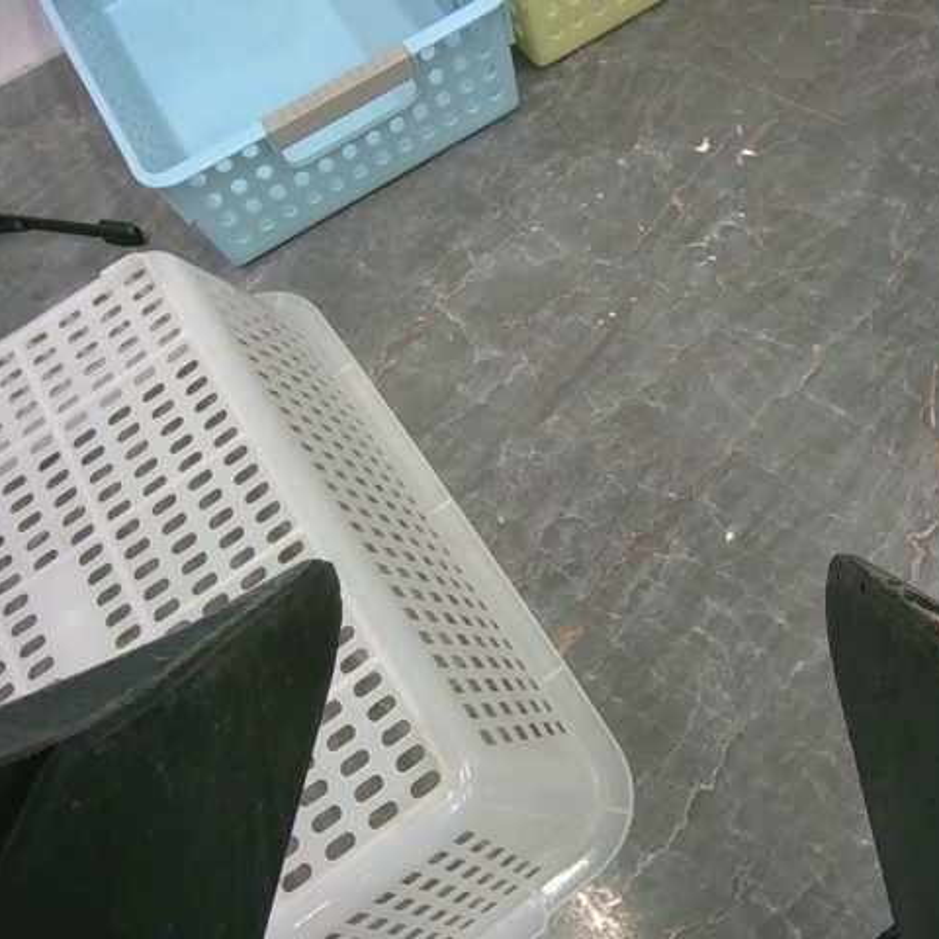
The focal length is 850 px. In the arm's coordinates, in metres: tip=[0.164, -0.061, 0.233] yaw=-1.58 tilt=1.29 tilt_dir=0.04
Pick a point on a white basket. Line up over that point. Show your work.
White basket: pixel (163, 448)
Spot straight below the gripper: (668, 726)
Gap right in the image ~ -0.180 m
Gap up in the image ~ 0.092 m
Image right, in the arm's axes = (cos(yaw), sin(yaw)) = (cos(-1.58), sin(-1.58)) = (-0.009, -1.000)
Image up, in the arm's axes = (-sin(yaw), cos(yaw)) = (1.000, -0.009)
Move = gap right * image right + gap up * image up = -0.180 * (-0.009, -1.000) + 0.092 * (1.000, -0.009) = (0.094, 0.179) m
New position = tip + move = (0.164, -0.061) + (0.094, 0.179) = (0.258, 0.118) m
Distance to move = sqrt(0.094**2 + 0.179**2) = 0.202 m
Lined up already (within 0.02 m)? 0.202 >= 0.02, so no
